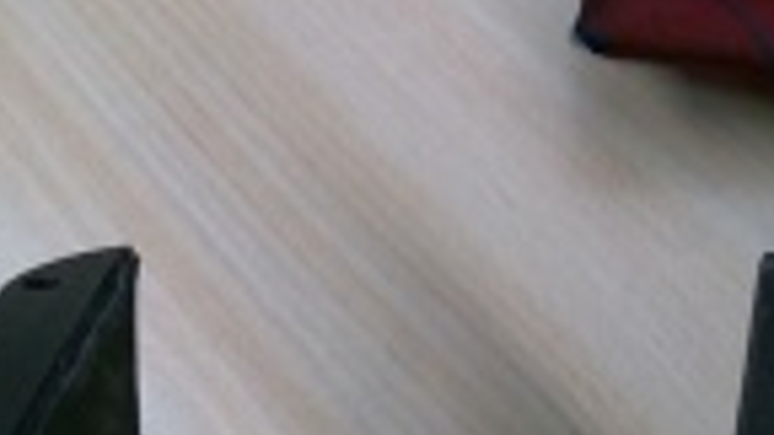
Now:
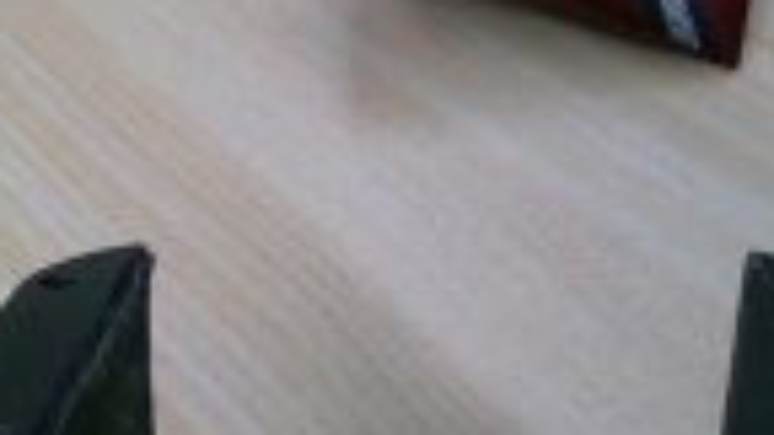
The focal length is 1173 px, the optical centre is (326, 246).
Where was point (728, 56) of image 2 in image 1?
out of view
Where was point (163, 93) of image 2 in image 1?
[393, 164]
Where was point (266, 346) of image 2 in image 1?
out of view
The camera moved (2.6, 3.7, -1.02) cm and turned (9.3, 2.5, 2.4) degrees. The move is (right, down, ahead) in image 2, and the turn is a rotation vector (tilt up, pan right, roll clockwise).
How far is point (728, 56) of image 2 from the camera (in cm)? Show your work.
In image 1: out of view, so can't triangulate
Estimated depth ≈ 15.5 cm
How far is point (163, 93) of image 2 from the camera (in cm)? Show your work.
In image 1: (393, 164)
Lens distortion: small
Without the rotation = (393, 164) rotated by (-9.3, -2.5, -2.4) degrees = (342, 353)
Shift in y = 353 − 93 = 260 px
Pixels from centre = 353 − 246 = 107 px
Depth = (focal length × move down − pixels from centre × move ahead) ÷ shift = (1173 × 3.7 − 107 × (-1.02)) ÷ 260 = (4340.1 − (-109.14)) ÷ 260 = 4449.24 ÷ 260 = 17.1 cm
